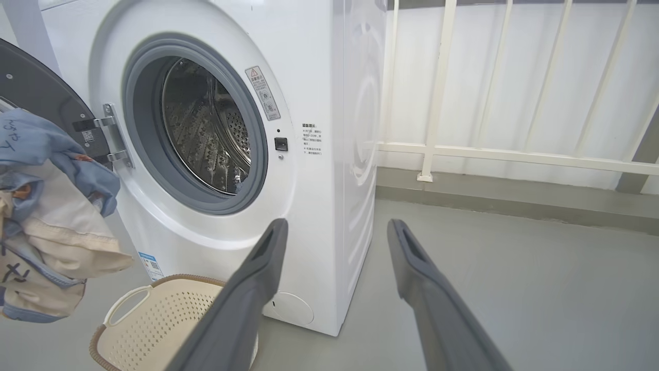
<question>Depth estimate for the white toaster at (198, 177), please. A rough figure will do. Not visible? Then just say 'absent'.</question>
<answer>absent</answer>
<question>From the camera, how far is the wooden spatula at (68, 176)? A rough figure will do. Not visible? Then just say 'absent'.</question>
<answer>absent</answer>
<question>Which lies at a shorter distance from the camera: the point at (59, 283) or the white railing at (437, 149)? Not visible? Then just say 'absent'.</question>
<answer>the point at (59, 283)</answer>
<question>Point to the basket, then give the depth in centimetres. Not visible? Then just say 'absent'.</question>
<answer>(170, 319), 57 cm</answer>
